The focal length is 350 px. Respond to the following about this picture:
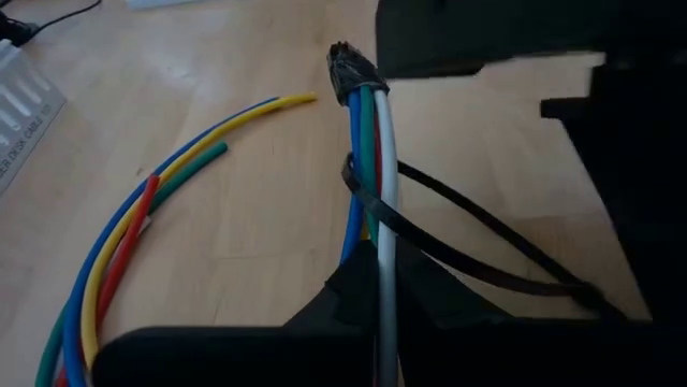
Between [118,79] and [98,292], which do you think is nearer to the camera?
[98,292]

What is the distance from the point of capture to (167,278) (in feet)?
0.496

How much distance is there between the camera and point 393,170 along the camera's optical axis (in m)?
0.100

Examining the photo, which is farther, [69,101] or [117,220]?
[69,101]

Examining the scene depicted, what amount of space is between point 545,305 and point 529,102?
112 mm

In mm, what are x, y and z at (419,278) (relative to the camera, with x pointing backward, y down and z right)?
(-76, 18, 16)

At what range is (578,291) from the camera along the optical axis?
4.72 inches

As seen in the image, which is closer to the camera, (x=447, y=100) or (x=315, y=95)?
(x=447, y=100)

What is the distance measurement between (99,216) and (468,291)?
190mm

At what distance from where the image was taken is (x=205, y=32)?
0.294 meters

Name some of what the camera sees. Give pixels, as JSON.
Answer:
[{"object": "cables", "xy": [370, 161]}, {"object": "thin black ziptie", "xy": [446, 254]}]

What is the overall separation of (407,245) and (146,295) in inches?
4.66

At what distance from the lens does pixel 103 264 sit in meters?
0.155

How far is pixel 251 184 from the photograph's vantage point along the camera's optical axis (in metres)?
0.178

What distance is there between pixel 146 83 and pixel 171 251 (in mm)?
162

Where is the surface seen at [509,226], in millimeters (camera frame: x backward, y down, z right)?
(-141, 12, 66)

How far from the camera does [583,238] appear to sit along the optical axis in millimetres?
132

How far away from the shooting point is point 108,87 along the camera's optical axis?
26.3 cm
